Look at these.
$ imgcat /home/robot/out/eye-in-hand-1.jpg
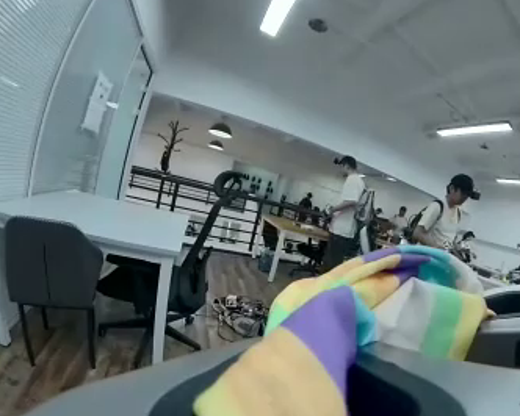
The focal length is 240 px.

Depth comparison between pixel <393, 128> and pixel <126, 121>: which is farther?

pixel <393, 128>

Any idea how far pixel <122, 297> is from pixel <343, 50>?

4.14 meters

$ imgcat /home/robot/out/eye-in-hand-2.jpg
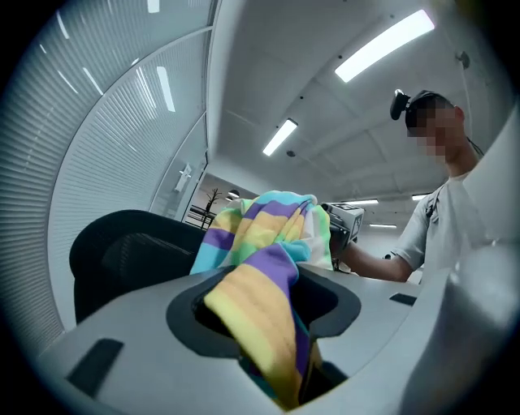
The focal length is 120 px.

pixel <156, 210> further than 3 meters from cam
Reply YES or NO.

NO

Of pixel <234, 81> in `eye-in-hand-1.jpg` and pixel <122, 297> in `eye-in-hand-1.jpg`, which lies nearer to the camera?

pixel <122, 297> in `eye-in-hand-1.jpg`

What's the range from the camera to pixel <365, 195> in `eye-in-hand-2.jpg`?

3.89 meters

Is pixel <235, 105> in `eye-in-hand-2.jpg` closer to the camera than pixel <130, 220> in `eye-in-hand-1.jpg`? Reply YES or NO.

NO

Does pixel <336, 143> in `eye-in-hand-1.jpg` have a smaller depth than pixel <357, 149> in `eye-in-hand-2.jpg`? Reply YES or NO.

NO

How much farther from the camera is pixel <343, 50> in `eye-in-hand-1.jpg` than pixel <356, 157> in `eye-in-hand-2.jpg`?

0.61 meters

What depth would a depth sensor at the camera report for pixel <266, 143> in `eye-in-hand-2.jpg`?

3.33 meters

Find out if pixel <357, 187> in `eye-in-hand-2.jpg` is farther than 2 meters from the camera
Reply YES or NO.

YES

